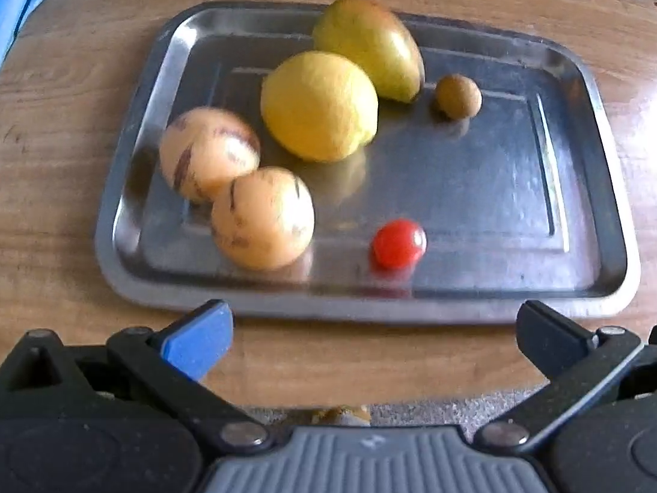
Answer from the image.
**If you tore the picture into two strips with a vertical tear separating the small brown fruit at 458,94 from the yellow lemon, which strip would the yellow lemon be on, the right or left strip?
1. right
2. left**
2

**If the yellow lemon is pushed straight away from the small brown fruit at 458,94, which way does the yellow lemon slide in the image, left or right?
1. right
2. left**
2

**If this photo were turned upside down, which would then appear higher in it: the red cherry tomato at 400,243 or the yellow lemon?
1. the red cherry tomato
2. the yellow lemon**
1

